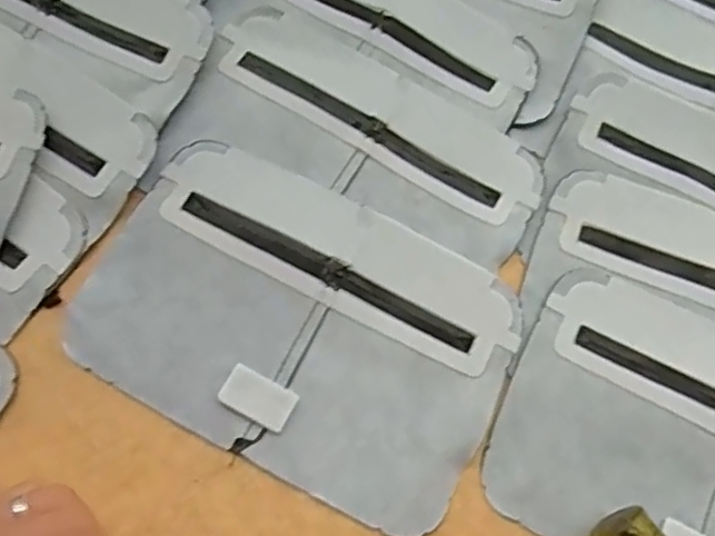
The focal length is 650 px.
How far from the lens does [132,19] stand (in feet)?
1.14

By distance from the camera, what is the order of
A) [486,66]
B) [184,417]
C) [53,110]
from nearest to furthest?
[184,417]
[53,110]
[486,66]

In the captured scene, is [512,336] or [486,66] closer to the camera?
[512,336]

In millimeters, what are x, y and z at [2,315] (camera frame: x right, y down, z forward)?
(-162, 22, 295)

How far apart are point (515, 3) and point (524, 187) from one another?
0.385ft

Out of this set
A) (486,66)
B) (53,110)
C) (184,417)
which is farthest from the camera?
(486,66)

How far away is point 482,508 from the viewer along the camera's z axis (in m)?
0.30

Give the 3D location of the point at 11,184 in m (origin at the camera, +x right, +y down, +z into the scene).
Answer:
(-0.167, -0.041, 0.310)

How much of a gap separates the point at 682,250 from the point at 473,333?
0.12 meters

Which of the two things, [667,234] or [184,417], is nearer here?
[184,417]

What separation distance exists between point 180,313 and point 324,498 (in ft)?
0.35

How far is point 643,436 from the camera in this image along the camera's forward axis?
30.9 centimetres

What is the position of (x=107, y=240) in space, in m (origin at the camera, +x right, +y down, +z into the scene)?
(-0.121, -0.013, 0.314)

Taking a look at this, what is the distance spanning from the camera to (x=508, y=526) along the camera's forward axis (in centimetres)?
29.4

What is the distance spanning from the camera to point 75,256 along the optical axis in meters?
0.31

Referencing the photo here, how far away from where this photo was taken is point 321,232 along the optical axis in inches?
12.70

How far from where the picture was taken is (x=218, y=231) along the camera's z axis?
12.64 inches

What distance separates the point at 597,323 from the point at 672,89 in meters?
0.15

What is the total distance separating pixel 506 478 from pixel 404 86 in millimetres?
207

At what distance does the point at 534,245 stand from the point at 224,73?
0.19 meters

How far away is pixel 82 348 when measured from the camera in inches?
11.74

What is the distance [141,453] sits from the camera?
0.939ft

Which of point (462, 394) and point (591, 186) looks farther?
point (591, 186)
